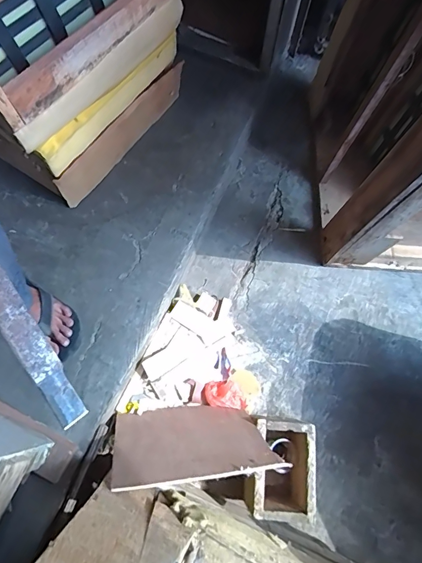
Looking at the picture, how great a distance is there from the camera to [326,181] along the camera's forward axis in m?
1.271

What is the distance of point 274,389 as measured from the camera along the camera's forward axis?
111.0 centimetres

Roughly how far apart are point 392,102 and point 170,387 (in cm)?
107.1

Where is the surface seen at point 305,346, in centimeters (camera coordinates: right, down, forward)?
(27.8, 18.9, 115.6)

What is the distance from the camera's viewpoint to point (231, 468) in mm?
787

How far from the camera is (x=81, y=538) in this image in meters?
0.511

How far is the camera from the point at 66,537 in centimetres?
49.5

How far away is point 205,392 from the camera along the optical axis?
1.032 metres

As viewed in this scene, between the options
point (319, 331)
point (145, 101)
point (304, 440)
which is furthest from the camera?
point (319, 331)

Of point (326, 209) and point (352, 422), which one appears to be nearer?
point (352, 422)

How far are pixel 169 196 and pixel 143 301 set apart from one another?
317mm

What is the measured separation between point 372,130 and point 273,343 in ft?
2.627

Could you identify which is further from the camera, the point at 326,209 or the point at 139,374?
the point at 326,209

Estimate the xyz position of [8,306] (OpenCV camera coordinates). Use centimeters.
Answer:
(-19.6, 2.3, 37.9)

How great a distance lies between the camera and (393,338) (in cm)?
117.7

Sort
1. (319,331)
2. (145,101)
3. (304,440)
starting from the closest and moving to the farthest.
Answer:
(304,440) → (145,101) → (319,331)

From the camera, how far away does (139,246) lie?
1.062m

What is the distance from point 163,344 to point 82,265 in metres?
0.303

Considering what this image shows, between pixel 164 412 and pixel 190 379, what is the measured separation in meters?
0.103

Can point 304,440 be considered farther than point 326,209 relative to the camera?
No

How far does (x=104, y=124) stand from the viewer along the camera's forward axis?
3.108 ft

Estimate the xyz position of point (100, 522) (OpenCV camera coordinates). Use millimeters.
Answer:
(-157, 339, 588)

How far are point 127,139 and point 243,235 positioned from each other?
1.525ft
